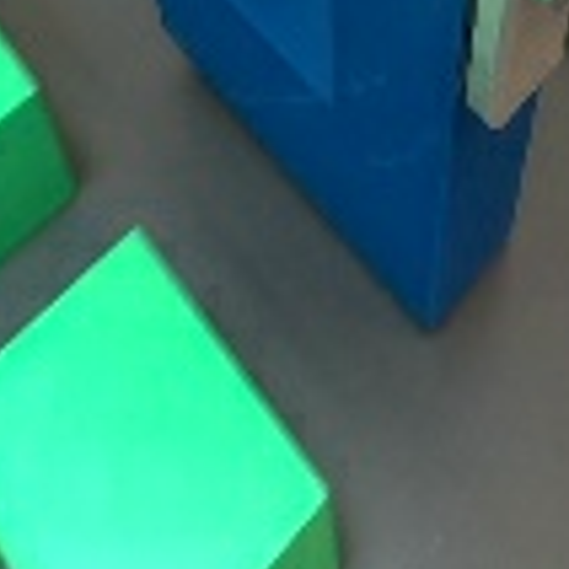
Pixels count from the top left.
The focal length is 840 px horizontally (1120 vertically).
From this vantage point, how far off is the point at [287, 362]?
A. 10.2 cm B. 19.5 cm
B.
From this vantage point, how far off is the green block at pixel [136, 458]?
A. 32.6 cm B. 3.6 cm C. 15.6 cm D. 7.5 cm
C.
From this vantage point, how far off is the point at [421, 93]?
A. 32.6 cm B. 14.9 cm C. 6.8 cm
B.
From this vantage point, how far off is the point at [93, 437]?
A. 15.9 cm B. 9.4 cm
A.
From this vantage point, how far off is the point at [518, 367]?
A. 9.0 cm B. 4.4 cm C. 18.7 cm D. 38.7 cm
C.
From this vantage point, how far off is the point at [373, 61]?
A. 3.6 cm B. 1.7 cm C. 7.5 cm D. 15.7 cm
D.
